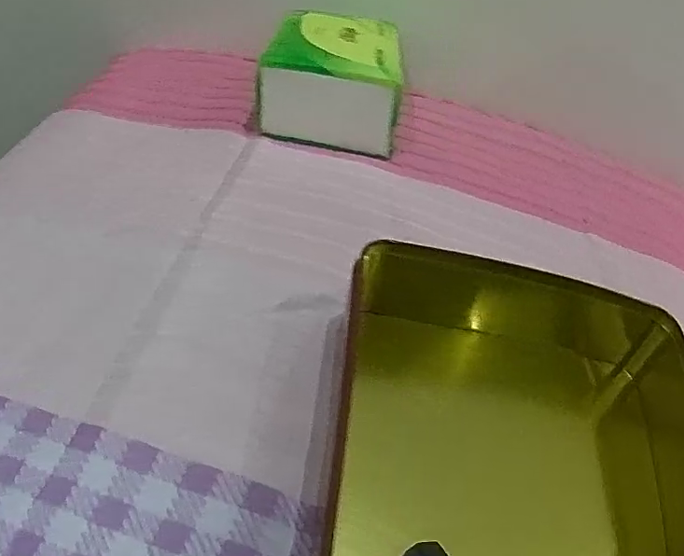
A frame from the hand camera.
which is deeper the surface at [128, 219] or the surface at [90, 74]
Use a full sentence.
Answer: From the camera's viewpoint, the farther of the surface at [128, 219] and the surface at [90, 74] is the surface at [90, 74].
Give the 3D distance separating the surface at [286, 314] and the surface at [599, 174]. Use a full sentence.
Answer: The 3D distance between the surface at [286, 314] and the surface at [599, 174] comes to 32.6 centimetres.
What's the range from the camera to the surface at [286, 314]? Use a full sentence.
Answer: The surface at [286, 314] has a depth from the camera of 27.7 centimetres.
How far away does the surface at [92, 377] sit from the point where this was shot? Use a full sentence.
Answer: The estimated depth of the surface at [92, 377] from the camera is 23.1 centimetres.
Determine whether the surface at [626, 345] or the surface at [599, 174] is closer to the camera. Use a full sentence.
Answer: Of the two, the surface at [626, 345] and the surface at [599, 174], the one nearest the camera is the surface at [626, 345].
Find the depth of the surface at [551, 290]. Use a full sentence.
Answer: Measured from the camera, the surface at [551, 290] is 26.6 centimetres away.
